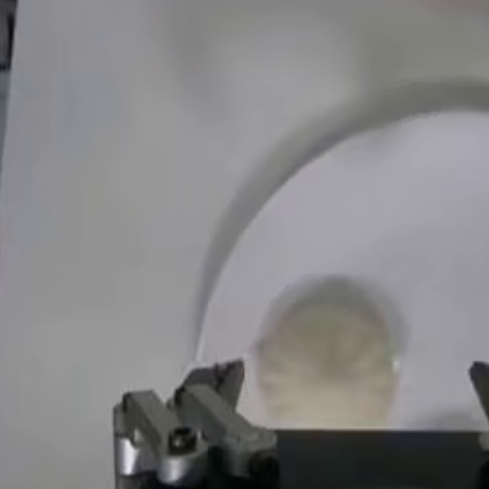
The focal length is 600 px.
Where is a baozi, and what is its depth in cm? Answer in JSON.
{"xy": [327, 354], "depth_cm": 36.3}
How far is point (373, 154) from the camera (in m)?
0.36
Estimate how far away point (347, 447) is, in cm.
15.6
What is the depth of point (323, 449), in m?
0.15
